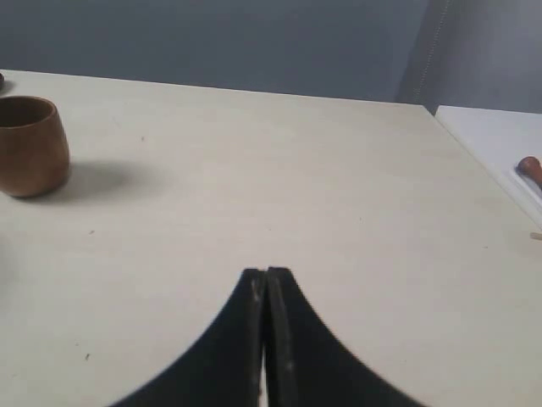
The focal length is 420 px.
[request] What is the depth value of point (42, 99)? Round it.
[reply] 39 cm
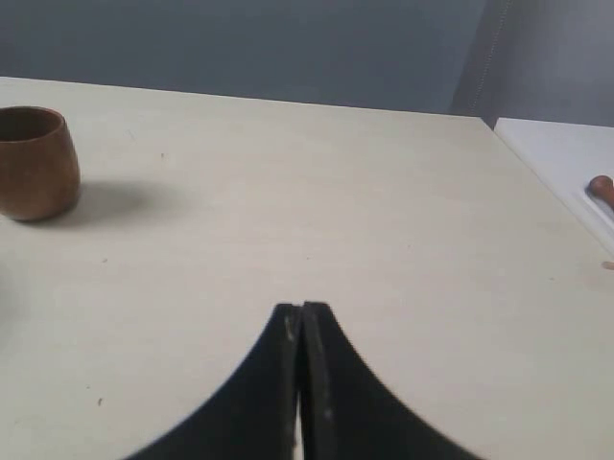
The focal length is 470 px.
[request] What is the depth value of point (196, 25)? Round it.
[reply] 83 cm
